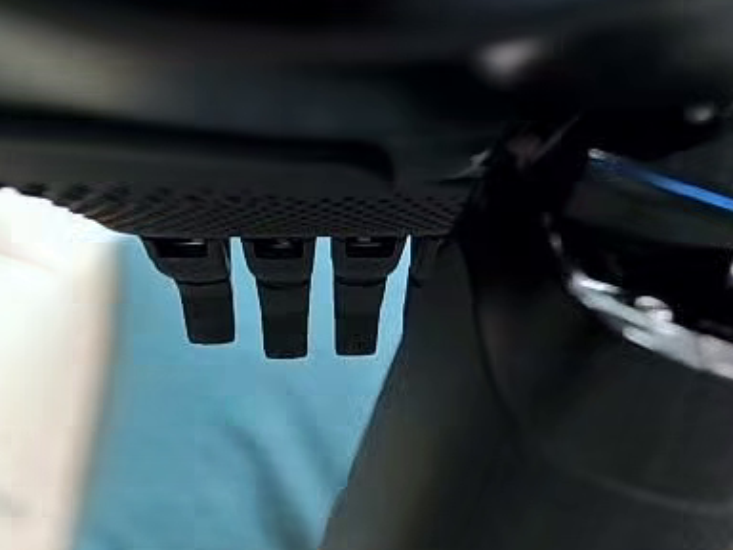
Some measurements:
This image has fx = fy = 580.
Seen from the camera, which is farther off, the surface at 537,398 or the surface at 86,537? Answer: the surface at 86,537
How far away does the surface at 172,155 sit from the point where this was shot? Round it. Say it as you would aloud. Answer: six centimetres
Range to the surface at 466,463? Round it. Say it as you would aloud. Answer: seven centimetres
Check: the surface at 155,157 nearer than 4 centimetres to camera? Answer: nope
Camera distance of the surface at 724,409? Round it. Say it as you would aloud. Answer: five centimetres
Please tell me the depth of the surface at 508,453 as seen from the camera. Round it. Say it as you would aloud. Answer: six centimetres
